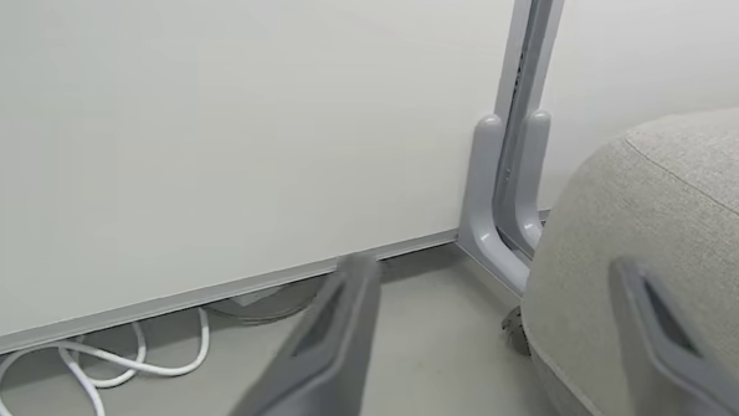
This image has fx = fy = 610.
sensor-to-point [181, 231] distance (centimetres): 63.0
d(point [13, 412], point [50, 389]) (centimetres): 3.5
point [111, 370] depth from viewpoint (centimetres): 67.3
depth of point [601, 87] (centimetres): 77.9
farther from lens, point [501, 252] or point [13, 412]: point [501, 252]
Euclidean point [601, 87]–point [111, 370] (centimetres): 66.2
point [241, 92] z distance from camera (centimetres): 58.3
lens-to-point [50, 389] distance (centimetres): 65.2
